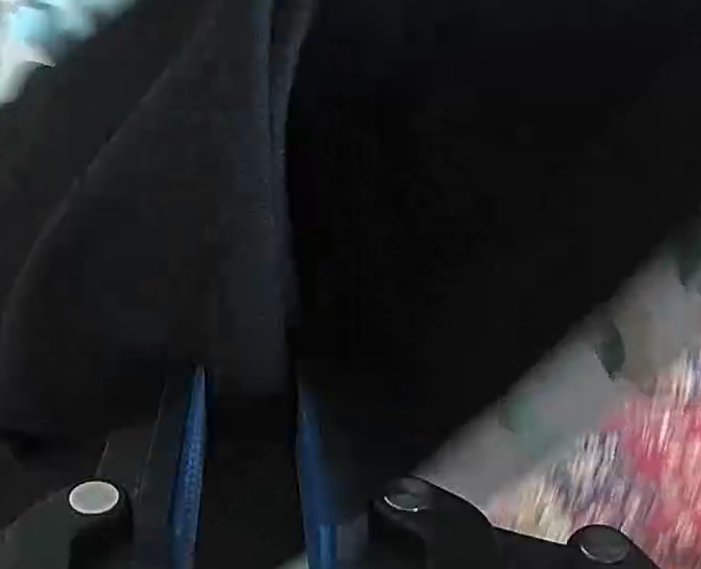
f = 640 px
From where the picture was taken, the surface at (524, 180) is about 13.1 centimeters away.
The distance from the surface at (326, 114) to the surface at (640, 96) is 7.1 centimeters.
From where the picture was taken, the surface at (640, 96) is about 11.7 centimeters away.
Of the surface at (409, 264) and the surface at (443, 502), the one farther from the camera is the surface at (409, 264).
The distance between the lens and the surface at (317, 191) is 14.7 centimeters.
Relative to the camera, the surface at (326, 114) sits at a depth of 14.3 centimeters.
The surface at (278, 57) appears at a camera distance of 13.1 centimeters.
